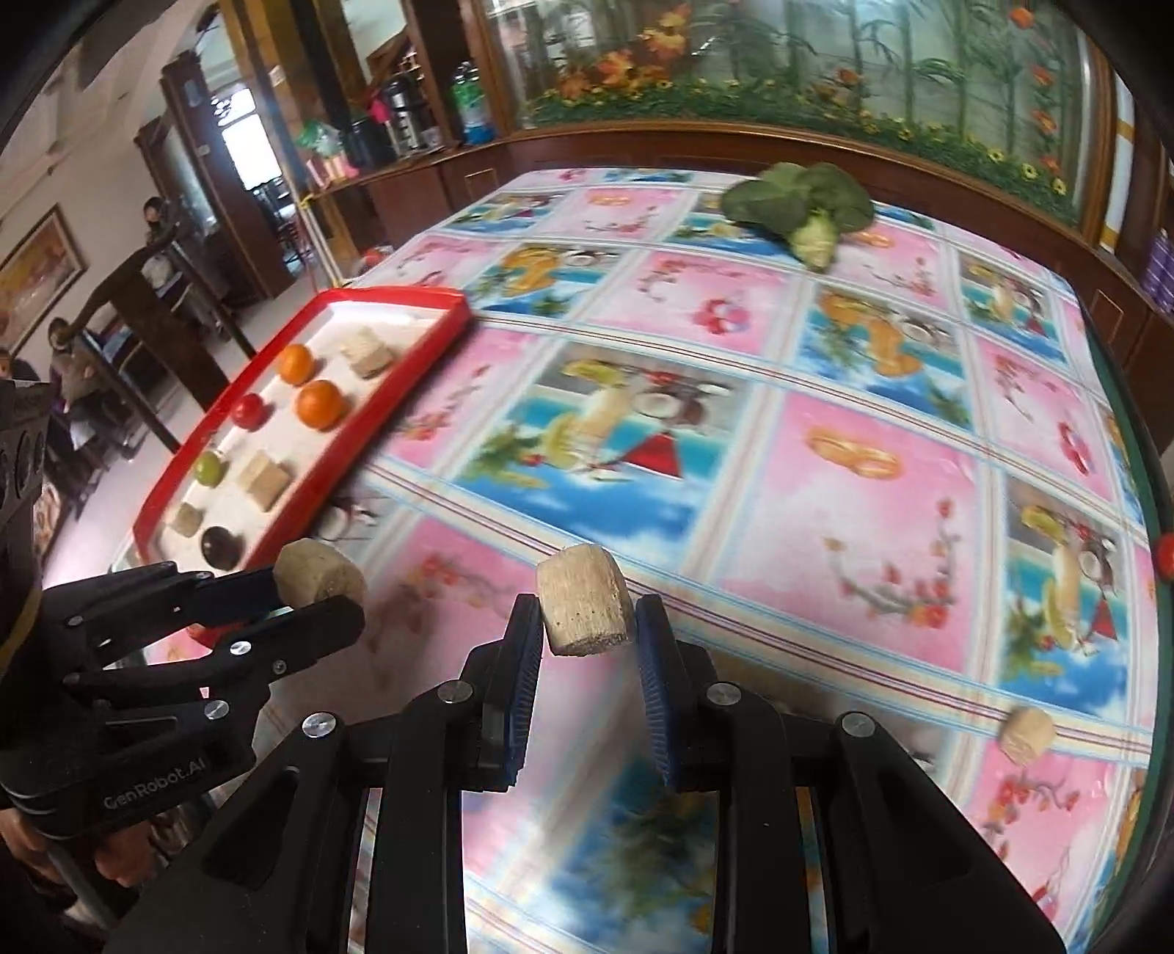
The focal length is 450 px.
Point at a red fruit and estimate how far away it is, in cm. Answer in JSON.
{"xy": [250, 412], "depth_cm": 28.6}
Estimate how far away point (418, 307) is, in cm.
33.0
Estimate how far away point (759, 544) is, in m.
0.18
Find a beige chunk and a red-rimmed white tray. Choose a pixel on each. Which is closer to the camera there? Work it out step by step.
Beige chunk: pixel (588, 617), depth ≈ 10.8 cm
Red-rimmed white tray: pixel (413, 319), depth ≈ 33.9 cm
Compare the depths: 10.8 < 33.9
Closer to the camera: beige chunk
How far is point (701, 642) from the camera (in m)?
0.16
